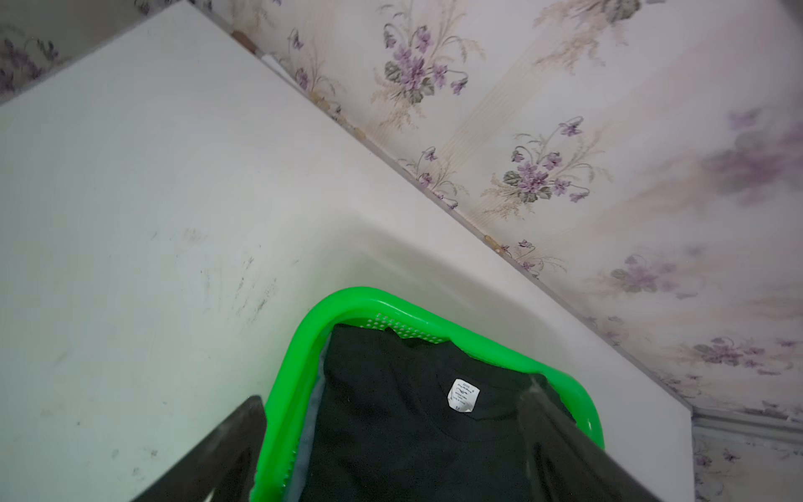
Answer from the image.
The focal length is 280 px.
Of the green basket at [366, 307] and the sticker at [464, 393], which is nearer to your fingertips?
the green basket
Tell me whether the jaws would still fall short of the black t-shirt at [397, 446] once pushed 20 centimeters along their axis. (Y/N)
N
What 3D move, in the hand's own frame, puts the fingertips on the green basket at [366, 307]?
It's 2.8 centimeters left, 7.6 centimeters down and 14.7 centimeters forward in the gripper's frame.
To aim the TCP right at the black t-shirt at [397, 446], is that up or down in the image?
Down, toward the black t-shirt at [397, 446].
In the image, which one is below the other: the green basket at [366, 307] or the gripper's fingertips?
In the image, the gripper's fingertips are below the green basket at [366, 307].
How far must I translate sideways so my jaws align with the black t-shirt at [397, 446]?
About 0.1 centimeters right.
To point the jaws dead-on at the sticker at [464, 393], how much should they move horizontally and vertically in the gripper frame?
The alignment correction needed for the sticker at [464, 393] in the gripper's frame is 7.7 centimeters right and 19.6 centimeters down.
